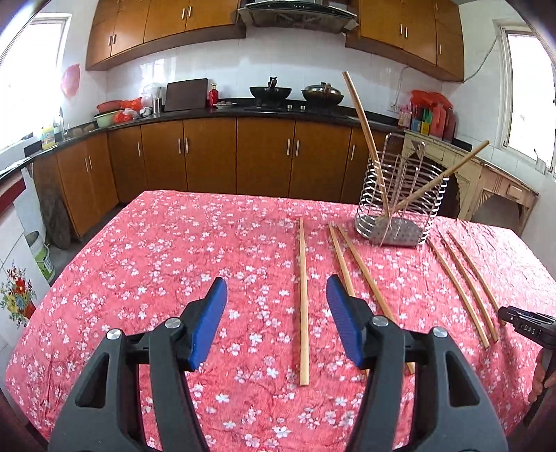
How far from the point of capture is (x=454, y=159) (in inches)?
28.75

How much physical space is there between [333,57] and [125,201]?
2.249 meters

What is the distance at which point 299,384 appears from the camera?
14.1 cm

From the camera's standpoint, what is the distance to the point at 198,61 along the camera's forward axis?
1431 millimetres

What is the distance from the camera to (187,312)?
0.081 m

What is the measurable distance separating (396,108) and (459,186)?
132.7cm

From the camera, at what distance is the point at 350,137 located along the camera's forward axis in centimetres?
127.9

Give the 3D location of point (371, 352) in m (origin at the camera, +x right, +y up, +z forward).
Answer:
(0.032, -0.044, 0.060)

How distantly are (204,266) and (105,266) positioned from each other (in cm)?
14.9

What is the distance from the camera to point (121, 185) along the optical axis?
1.481 meters

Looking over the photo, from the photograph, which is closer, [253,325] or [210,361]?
[210,361]

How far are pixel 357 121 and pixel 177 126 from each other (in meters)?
1.226

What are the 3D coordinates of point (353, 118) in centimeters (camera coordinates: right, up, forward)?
(64.6, 91.9, 158.4)

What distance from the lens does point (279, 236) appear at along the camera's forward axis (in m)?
0.320

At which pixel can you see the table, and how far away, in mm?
(146, 243), 275 mm

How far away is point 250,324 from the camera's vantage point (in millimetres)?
191

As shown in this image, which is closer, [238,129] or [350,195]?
[238,129]

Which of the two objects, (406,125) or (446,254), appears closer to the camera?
(446,254)
